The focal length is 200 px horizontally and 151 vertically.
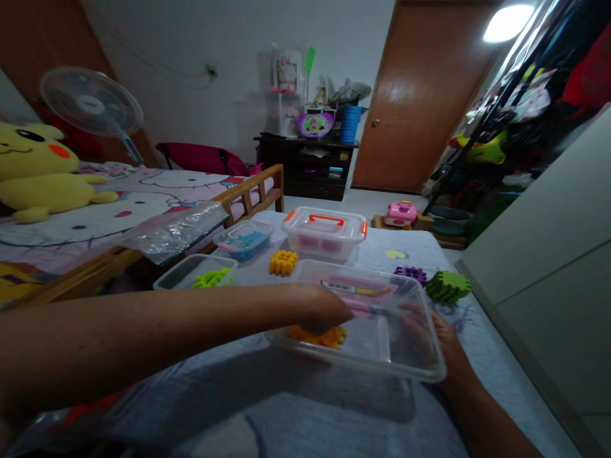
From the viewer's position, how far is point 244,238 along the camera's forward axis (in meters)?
0.481

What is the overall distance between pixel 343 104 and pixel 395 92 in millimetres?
566

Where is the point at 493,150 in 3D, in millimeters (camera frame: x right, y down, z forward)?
(1319, -733, 1319)

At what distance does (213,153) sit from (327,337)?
53.30 inches

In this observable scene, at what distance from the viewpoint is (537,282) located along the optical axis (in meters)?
0.747

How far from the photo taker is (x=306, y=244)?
1.800ft

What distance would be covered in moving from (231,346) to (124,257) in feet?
0.939

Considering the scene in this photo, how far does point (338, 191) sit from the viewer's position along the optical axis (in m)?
2.040

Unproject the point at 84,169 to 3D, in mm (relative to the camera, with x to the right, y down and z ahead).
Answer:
(-1261, -450, 1175)

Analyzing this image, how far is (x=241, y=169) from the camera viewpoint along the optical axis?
1305mm

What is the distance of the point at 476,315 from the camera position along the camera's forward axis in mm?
381

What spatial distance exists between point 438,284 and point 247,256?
1.377 feet

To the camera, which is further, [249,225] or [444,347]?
[249,225]

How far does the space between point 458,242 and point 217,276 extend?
162.0 centimetres

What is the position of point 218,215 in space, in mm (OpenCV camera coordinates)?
(-261, -54, 608)

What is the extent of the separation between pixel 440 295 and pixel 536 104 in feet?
5.287

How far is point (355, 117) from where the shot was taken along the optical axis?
5.115 feet

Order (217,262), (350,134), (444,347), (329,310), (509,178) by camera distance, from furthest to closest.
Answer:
1. (350,134)
2. (509,178)
3. (217,262)
4. (444,347)
5. (329,310)

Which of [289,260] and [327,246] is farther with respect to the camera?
[327,246]

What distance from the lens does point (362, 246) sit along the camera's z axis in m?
0.560

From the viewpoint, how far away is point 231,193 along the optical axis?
27.23 inches

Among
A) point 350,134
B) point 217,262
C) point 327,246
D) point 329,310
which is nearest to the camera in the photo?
point 329,310

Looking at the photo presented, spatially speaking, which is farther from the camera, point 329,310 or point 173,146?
point 173,146
